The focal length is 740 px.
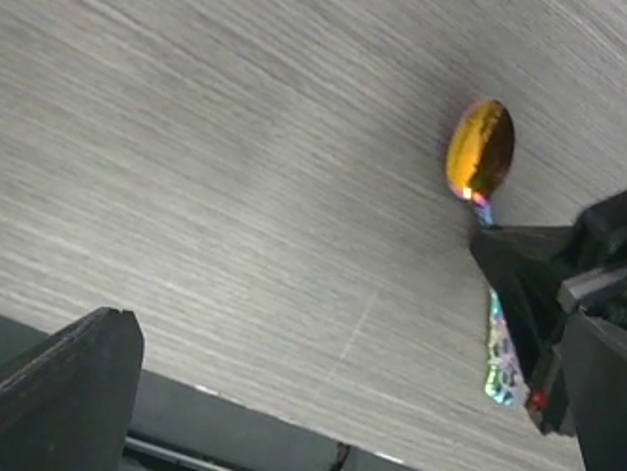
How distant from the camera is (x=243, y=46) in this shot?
0.28 meters

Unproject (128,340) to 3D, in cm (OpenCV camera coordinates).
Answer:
(-3.6, 2.0, 14.6)

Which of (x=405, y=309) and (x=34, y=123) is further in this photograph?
(x=405, y=309)

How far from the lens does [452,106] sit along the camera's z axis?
0.32 m

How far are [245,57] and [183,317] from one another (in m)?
0.11

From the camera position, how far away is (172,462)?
33.5cm

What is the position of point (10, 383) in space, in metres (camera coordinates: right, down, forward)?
(-0.041, 0.020, 0.104)

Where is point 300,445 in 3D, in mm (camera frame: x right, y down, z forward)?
(-6, 102, 359)

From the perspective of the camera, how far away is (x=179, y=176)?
0.29 metres

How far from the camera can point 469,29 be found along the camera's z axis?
1.014ft

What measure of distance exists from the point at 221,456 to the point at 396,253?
126 mm

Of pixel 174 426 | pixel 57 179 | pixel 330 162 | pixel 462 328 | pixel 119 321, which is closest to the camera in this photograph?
pixel 119 321

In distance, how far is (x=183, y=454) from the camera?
34.1 centimetres

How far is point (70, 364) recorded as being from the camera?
117mm

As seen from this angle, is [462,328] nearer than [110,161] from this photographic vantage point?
No

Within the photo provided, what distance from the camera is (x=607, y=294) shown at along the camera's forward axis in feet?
0.70

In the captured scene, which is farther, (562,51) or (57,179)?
(562,51)

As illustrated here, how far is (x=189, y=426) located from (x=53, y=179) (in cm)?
12.7

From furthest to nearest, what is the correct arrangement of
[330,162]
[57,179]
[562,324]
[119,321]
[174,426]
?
[174,426], [330,162], [57,179], [562,324], [119,321]

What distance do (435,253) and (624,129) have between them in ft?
0.37

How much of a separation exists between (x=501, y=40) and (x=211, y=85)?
0.416 feet

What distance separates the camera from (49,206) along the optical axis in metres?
0.28

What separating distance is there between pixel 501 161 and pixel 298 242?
0.09 meters
